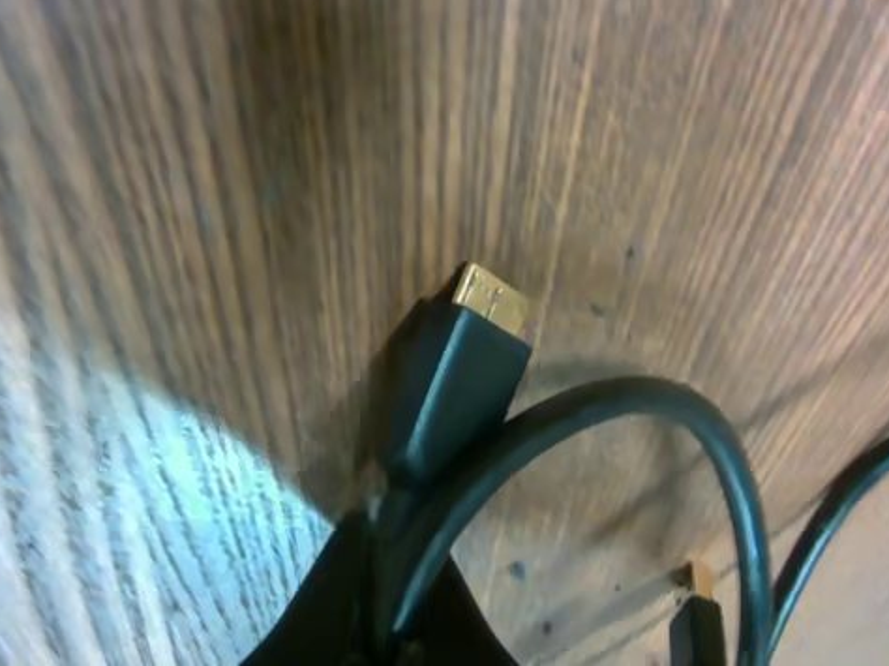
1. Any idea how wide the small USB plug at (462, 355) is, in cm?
1.7 centimetres
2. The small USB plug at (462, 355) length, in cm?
3.0 centimetres
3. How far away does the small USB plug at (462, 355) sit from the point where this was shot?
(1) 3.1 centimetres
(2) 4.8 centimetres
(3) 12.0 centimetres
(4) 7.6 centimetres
(4) 7.6 centimetres
